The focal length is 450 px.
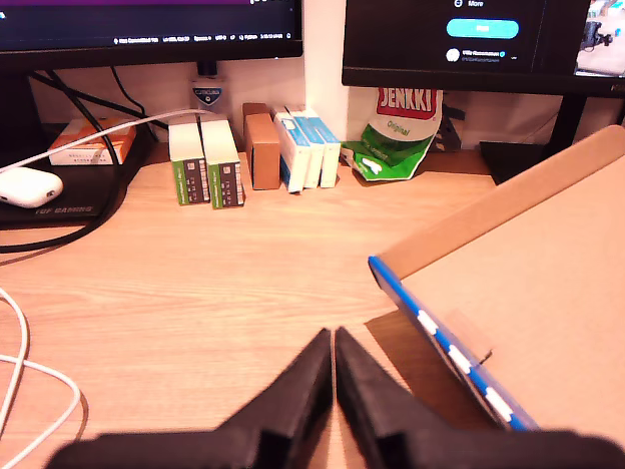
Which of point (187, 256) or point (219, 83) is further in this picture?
point (219, 83)

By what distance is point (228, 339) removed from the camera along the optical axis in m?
0.308

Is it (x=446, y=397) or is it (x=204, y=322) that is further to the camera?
(x=204, y=322)

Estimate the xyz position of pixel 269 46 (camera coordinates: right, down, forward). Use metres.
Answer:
(-0.048, -0.214, 0.525)

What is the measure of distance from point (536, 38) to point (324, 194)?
10.14 inches

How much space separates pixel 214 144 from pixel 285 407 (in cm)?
43.0

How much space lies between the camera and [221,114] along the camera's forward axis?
23.49 inches

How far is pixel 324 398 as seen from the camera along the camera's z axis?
104 millimetres

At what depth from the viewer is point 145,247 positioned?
0.407 meters

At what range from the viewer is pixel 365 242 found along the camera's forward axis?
1.384 ft

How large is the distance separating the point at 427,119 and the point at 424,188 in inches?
3.83

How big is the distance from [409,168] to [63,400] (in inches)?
16.91

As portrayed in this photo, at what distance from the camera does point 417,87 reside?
47.3 cm

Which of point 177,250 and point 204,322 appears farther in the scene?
point 177,250

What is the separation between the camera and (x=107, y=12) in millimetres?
450

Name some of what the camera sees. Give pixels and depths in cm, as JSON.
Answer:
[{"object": "green bag", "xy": [401, 131], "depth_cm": 58.2}]

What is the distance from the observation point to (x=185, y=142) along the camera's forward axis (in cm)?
48.7

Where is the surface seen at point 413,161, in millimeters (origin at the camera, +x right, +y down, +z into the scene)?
(125, -90, 562)
